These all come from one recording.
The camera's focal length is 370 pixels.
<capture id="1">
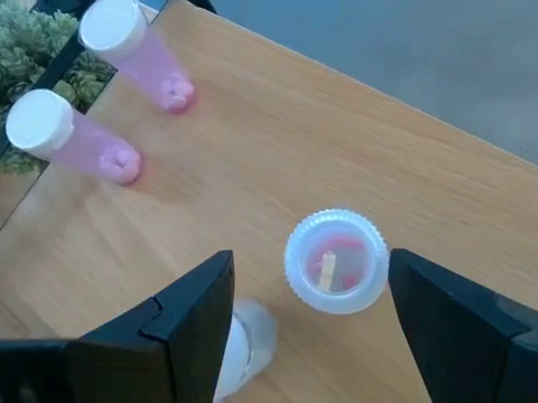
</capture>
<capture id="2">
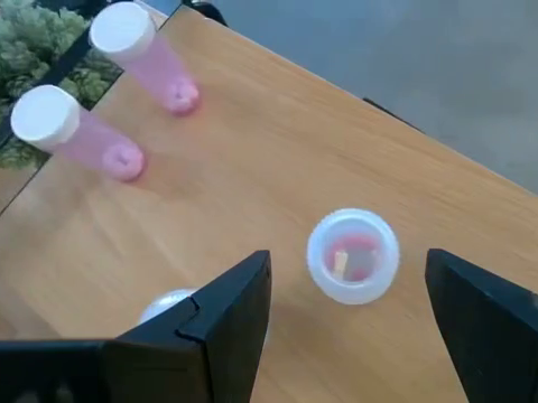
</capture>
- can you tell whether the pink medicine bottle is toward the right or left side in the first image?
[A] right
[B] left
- [B] left
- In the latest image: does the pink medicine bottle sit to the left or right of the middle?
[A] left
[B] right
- [A] left
